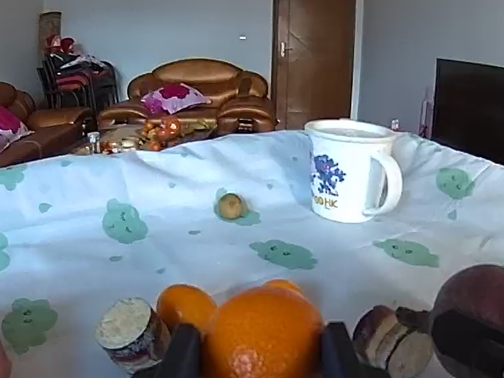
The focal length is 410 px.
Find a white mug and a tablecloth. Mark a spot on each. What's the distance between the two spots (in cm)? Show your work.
White mug: at (350, 178), depth ≈ 40.8 cm
Tablecloth: at (152, 255), depth ≈ 35.6 cm
Gap across the image ≈ 20.2 cm
Depth gap = 40.8 − 35.6 = 5.2 cm
Straight-line distance = √(gap across the image² + depth gap²) = √(20.2² + 5.2²) = 20.9 cm
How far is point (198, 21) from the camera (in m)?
3.890
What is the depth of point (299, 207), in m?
0.473
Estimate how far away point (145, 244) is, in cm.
37.4
